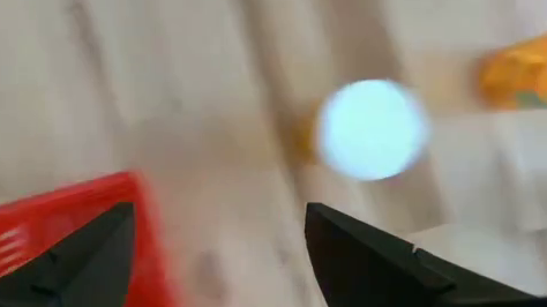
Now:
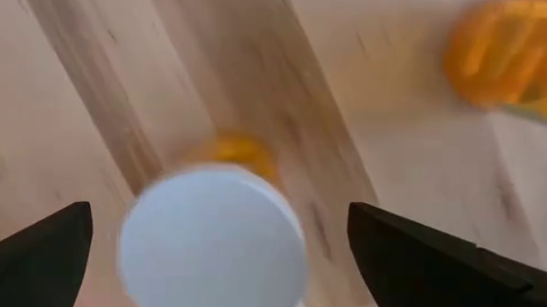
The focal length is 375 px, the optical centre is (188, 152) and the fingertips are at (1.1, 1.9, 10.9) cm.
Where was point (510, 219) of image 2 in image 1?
[502, 179]
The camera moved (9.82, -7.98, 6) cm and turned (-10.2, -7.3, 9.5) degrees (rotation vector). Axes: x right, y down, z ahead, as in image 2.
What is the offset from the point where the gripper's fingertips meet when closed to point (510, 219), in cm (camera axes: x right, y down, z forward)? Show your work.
Same point in image 1: (502, 179)
Lens distortion: small
With the camera's turn undone = (502, 179) rotated by (10.2, 7.3, -9.5) degrees = (594, 47)
Parallax in y = 47 - 219 = -172 px
Pixels from centre = 47 - 152 = -105 px
Depth = (focal length * move down - pixels from centre * move ahead) / parallax = (375 * (-7.98) - (-105) * 6) / (-172) = (-2992.5 - (-630)) / (-172) = -2362.5 / (-172) = 13.7 cm
Right of the camera = (x - centre x) * depth / focal length = (510 - 188) * 13.7 / 375 = 11.8 cm
Down from the camera = (y - centre y) * depth / focal length = (219 - 152) * 13.7 / 375 = 2.4 cm
From the fingertips = (right, down, depth) - fingertips = (11.8, 2.4, 13.7) - (1.1, 1.9, 10.9) = (10.7, 0.5, 2.8) cm
Would closing now pinch that exact spot? no
